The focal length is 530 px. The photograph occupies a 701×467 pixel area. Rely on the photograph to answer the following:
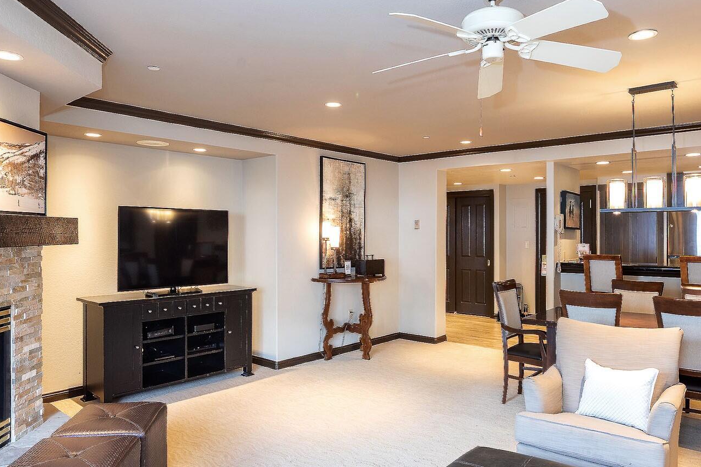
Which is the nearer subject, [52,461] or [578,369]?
[52,461]

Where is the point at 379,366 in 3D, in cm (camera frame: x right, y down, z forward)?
(33, 144, 583)

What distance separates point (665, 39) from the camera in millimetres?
2733

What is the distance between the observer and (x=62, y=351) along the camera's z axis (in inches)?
194

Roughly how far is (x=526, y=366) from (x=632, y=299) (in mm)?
1151

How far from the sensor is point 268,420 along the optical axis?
4.25 meters

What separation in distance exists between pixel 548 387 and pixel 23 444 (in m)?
2.92

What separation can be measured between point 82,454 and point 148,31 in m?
2.08

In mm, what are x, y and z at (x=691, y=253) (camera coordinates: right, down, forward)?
(4941, 291, 7318)

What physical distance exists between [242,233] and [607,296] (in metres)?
3.93

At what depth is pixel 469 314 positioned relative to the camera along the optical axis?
9.10 metres

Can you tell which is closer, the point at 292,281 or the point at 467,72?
the point at 467,72

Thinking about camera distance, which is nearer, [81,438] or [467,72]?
[81,438]

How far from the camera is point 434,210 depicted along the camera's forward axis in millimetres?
6948

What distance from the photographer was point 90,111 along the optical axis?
174 inches

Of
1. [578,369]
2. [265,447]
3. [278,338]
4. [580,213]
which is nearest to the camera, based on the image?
[578,369]

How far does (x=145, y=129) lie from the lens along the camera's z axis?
478 centimetres

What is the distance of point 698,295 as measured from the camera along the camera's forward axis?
4.20 meters

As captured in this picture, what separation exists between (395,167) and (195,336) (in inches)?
136

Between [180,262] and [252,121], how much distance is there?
154 centimetres

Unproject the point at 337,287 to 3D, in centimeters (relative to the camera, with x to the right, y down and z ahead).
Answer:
(-14, 64, 645)

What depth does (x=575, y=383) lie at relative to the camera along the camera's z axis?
3112mm

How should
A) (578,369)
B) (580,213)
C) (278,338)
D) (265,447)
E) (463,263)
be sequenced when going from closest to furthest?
(578,369) < (265,447) < (278,338) < (580,213) < (463,263)
